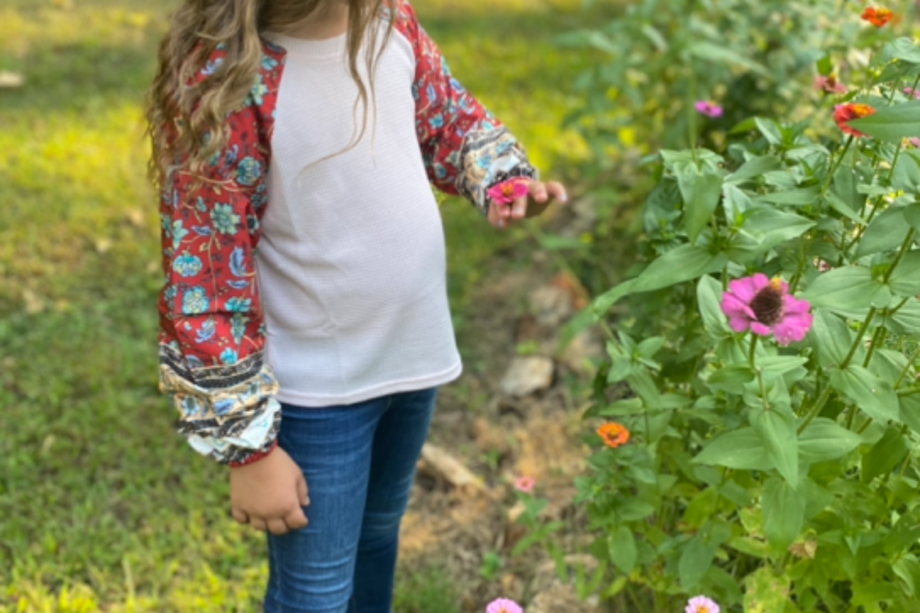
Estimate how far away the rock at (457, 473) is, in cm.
246.5
